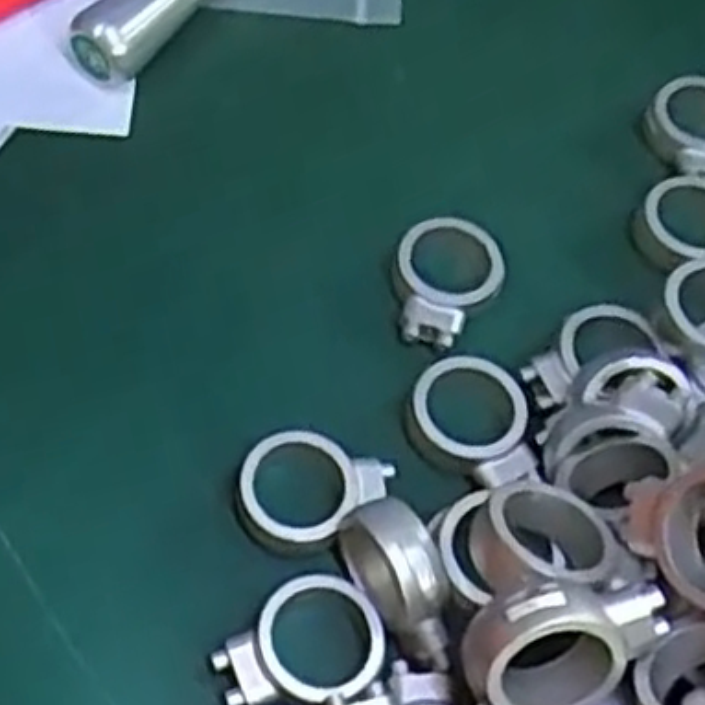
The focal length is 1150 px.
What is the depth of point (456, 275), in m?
0.276
